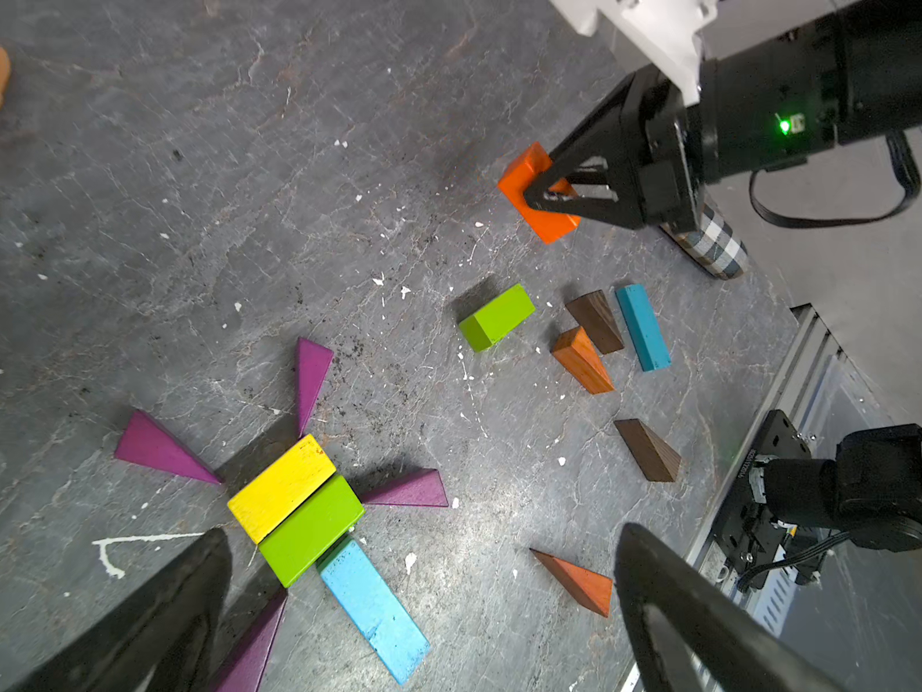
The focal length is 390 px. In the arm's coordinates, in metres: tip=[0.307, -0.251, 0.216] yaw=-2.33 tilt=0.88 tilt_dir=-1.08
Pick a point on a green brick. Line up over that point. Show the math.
Green brick: at (330, 512)
Where the gripper would land: (327, 512)
Error right in the picture: about 0.001 m
Error up in the picture: about 0.000 m
Picture right, in the arm's axes = (cos(yaw), sin(yaw)) = (cos(-2.33), sin(-2.33)) = (-0.688, -0.725)
Picture up, in the arm's axes = (-sin(yaw), cos(yaw)) = (0.725, -0.688)
Move = error right * picture right + error up * picture up = 0.001 * (-0.688, -0.725) + 0.000 * (0.725, -0.688) = (-0.001, -0.001) m
New position = tip + move = (0.307, -0.251) + (-0.001, -0.001) = (0.306, -0.252) m
Length of the move = sqrt((-0.001)^2 + (-0.001)^2) = 0.001 m
Lined up to begin with (within 0.02 m)? 0.001 < 0.02, so yes
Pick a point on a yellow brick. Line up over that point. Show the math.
Yellow brick: at (268, 499)
Where the gripper would land: (327, 512)
Error right in the picture: about -0.036 m
Error up in the picture: about 0.007 m
Picture right, in the arm's axes = (cos(yaw), sin(yaw)) = (cos(-2.33), sin(-2.33)) = (-0.688, -0.725)
Picture up, in the arm's axes = (-sin(yaw), cos(yaw)) = (0.725, -0.688)
Move = error right * picture right + error up * picture up = -0.036 * (-0.688, -0.725) + 0.007 * (0.725, -0.688) = (0.030, 0.021) m
New position = tip + move = (0.307, -0.251) + (0.030, 0.021) = (0.337, -0.230) m
Length of the move = sqrt(0.030^2 + 0.021^2) = 0.037 m
Lined up to begin with (within 0.02 m)? 0.037 >= 0.02, so no
